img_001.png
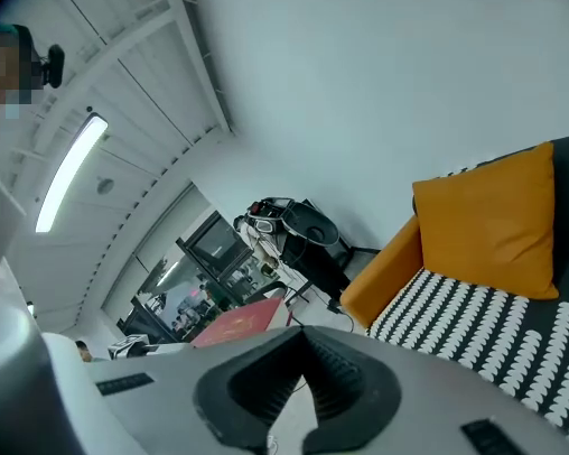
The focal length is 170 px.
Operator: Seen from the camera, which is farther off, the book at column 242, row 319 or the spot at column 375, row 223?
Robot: The spot at column 375, row 223.
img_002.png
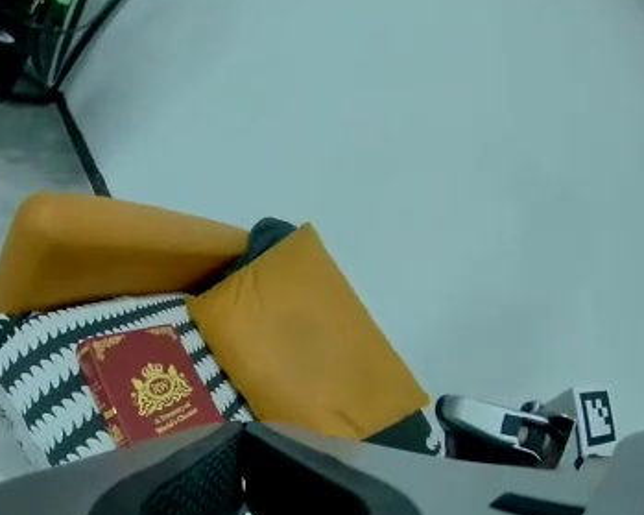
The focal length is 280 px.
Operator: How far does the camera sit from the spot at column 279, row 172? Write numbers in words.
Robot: Eighty-seven centimetres.
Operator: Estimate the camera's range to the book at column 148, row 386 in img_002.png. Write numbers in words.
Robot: Thirty-two centimetres.
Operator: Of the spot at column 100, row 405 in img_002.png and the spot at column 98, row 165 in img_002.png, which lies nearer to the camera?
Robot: The spot at column 100, row 405 in img_002.png.
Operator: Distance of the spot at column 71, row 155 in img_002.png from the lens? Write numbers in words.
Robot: Ninety-seven centimetres.
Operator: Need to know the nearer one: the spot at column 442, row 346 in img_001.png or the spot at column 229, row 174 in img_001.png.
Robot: The spot at column 442, row 346 in img_001.png.
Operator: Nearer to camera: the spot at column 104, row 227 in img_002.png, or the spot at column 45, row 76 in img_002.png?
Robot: The spot at column 104, row 227 in img_002.png.
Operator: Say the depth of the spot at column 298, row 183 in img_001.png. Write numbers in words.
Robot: One hundred ninety-seven centimetres.
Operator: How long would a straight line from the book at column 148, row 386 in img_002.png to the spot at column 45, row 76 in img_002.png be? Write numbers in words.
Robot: One hundred eighty centimetres.
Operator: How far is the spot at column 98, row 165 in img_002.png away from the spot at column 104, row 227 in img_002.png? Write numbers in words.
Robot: One hundred four centimetres.
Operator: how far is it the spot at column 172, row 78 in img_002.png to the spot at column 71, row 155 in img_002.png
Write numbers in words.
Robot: Sixty-five centimetres.
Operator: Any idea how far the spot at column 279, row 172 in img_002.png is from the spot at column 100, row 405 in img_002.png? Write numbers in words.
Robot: Seventy-eight centimetres.
